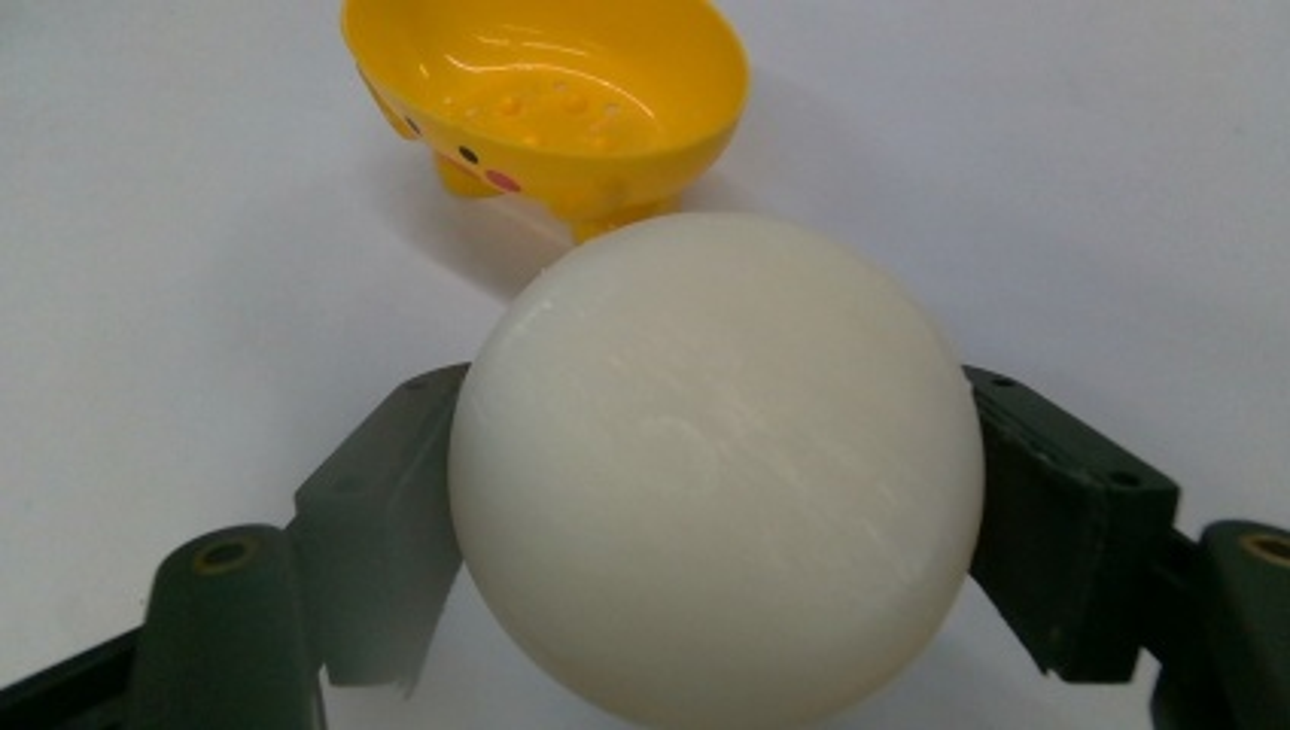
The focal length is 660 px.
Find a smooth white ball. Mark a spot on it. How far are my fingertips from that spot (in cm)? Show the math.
Where the fingertips would meet: pixel (696, 403), depth ≈ 11.2 cm
Smooth white ball: pixel (713, 476), depth ≈ 6.9 cm
Forward = object depth - fingertip depth = 6.9 - 11.2 = -4.3 cm
Right of the fingertips ≈ -0.2 cm
Down from the fingertips ≈ 0.5 cm
Total distance = sqrt(forward^2 + right^2 + down^2) = sqrt((-4.3)^2 + (-0.2)^2 + 0.5^2) = 4.3 cm
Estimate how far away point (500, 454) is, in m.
0.074
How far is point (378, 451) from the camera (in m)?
0.075
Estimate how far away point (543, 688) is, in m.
0.152
